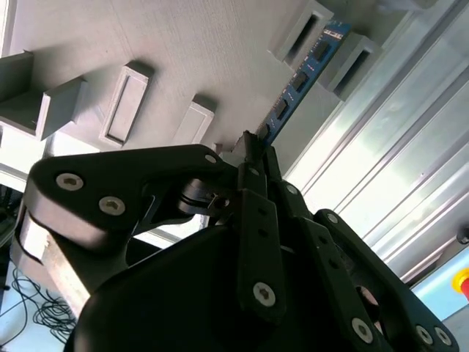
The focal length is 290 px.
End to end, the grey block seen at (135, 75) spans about 5.9 cm.
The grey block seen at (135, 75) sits 18.2 cm from the camera.
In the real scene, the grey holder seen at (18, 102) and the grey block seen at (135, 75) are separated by 8.1 cm, point to point.
